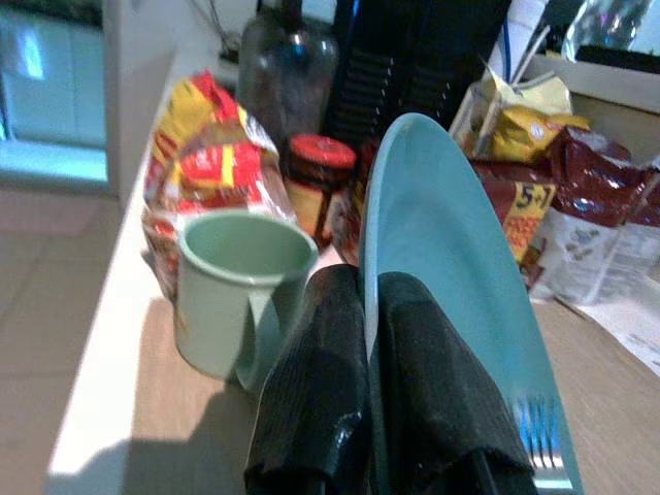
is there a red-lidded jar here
yes
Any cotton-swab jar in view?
no
